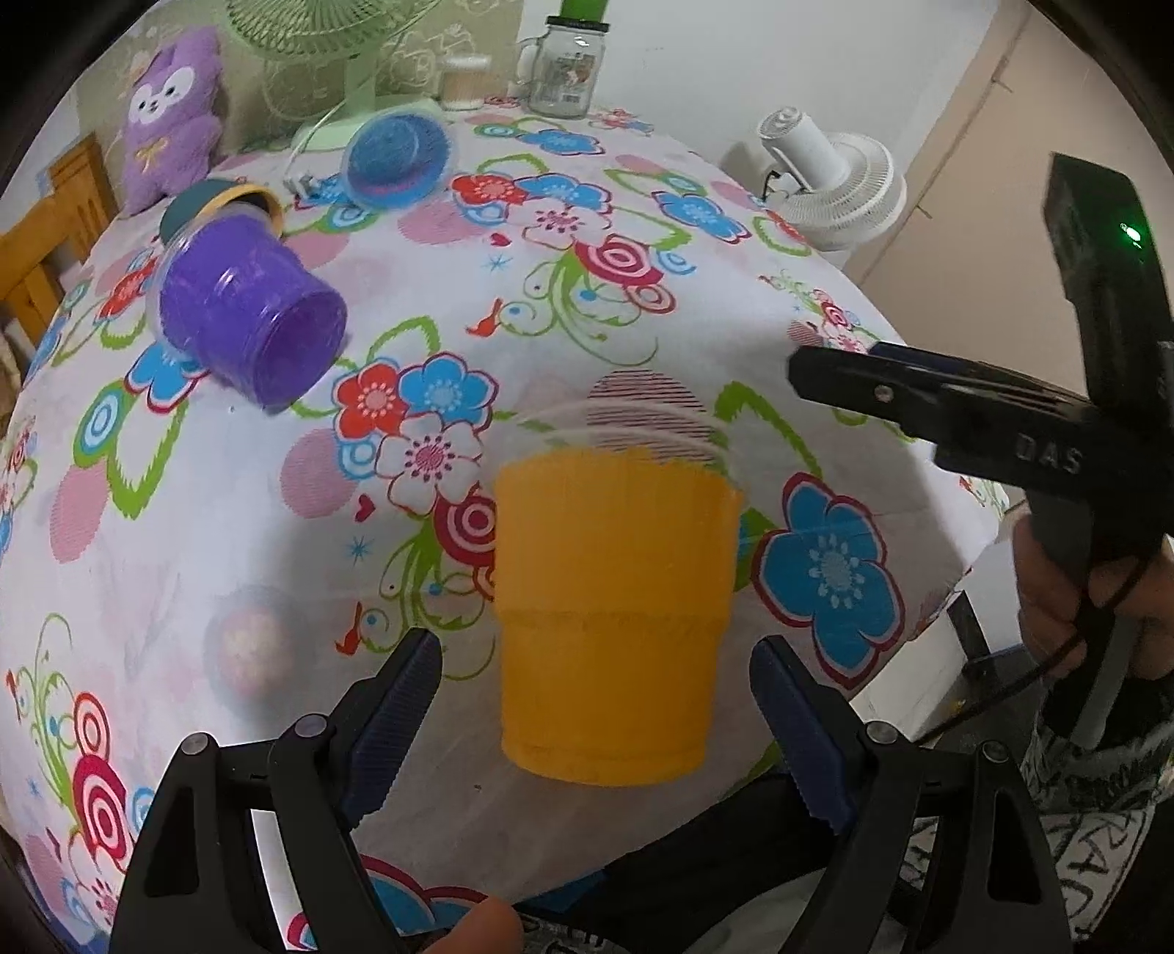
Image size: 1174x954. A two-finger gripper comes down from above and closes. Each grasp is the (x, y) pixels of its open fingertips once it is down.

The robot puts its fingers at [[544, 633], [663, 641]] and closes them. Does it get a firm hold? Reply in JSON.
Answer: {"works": false, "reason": "too_narrow"}

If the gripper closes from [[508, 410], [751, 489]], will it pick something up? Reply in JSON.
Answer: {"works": false, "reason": "misses"}

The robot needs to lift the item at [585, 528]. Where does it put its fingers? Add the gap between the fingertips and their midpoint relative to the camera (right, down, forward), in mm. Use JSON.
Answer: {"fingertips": [[442, 615], [748, 648]], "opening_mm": 78, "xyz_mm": [3, 30, 104]}

